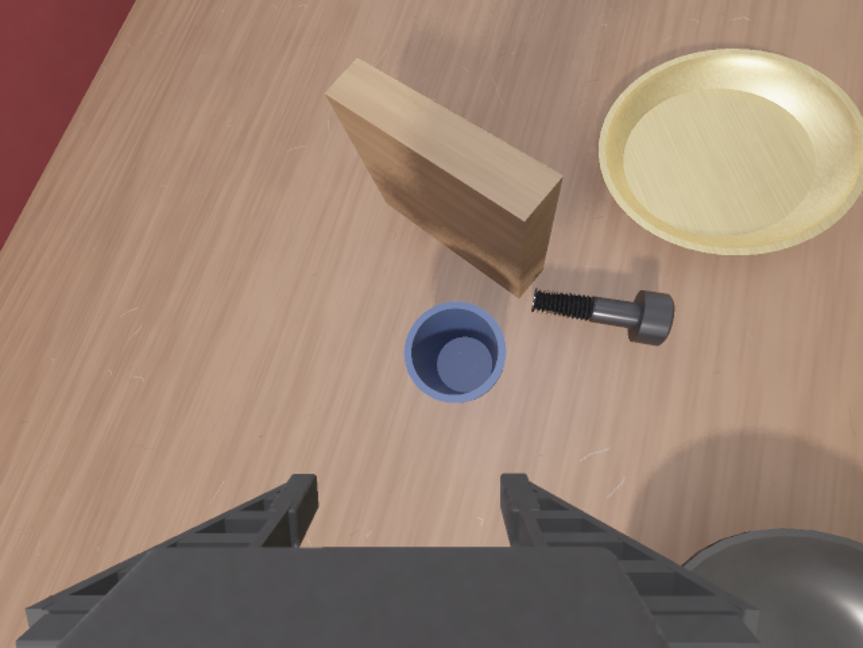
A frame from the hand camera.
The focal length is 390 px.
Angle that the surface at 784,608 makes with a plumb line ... 90°
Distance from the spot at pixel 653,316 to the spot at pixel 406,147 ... 15.5 centimetres
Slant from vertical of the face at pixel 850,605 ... 61°
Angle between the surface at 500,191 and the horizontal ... 0°
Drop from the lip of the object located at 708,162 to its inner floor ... 1.3 centimetres
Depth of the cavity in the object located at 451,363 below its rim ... 4.8 centimetres
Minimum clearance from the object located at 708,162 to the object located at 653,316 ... 3.1 centimetres
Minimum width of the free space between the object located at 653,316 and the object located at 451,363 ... 2.9 centimetres
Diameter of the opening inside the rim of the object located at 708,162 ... 13.6 centimetres
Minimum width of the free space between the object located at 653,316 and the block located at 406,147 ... 0.6 centimetres
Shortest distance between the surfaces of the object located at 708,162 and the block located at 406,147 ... 5.6 centimetres
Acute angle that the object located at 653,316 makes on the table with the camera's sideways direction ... 13°
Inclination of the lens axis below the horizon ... 72°
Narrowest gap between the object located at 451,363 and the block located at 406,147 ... 3.0 centimetres
